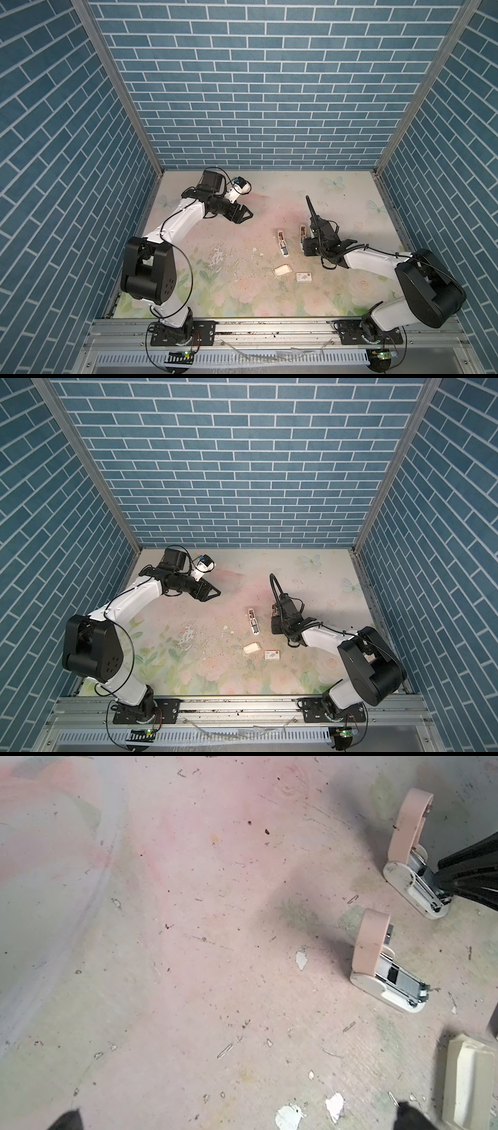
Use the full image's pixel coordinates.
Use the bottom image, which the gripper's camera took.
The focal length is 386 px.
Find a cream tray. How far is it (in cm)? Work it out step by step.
Position in the image: (466, 1080)
Opposite edges: (443, 1083), (492, 1088)
Size in the image = sqrt((492 - 443)^2 + (1088 - 1083)^2) = 49 px
Physical size ≈ 3.8 cm
Distance from the camera = focal length * physical size / size in the image = 386 * 3.8 / 49 = 29.9 cm
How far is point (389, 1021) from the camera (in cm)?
29.6
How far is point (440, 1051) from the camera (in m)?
0.304
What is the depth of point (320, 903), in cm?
30.6
